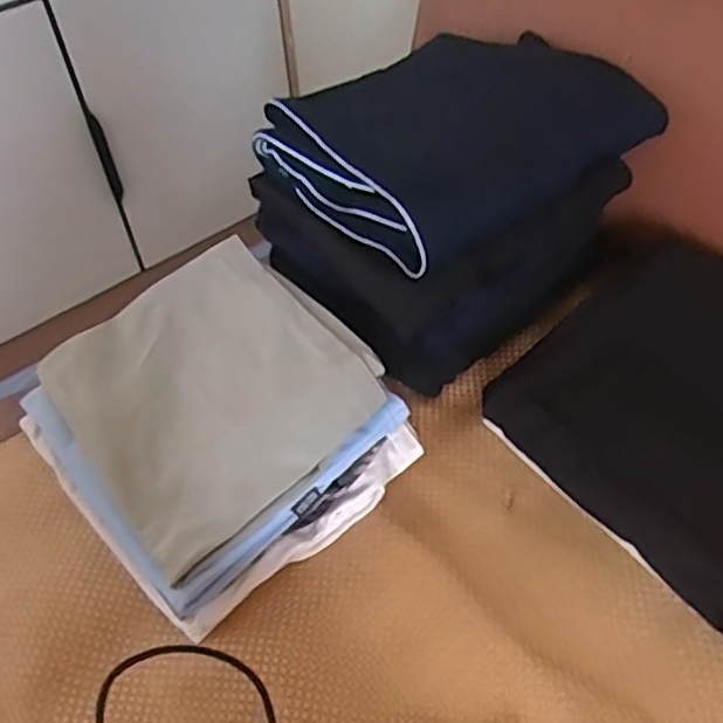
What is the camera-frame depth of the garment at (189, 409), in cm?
58.6
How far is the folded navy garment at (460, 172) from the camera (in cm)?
62.9
